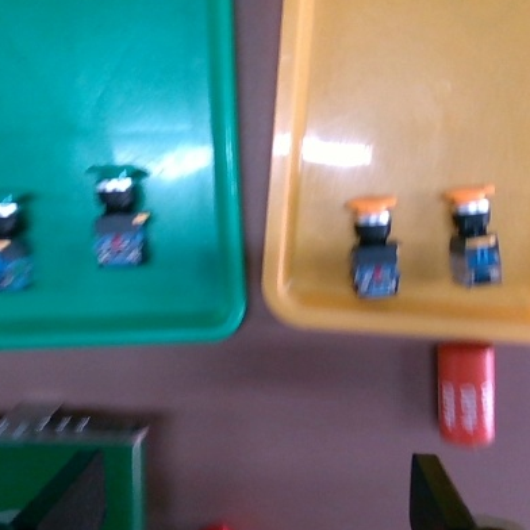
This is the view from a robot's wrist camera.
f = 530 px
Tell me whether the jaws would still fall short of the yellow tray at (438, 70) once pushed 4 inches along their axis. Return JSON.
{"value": true}
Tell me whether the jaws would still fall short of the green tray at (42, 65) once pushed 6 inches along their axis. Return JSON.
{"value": true}
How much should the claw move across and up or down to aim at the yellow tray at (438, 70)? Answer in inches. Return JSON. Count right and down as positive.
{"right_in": 5.0, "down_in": -7.6}
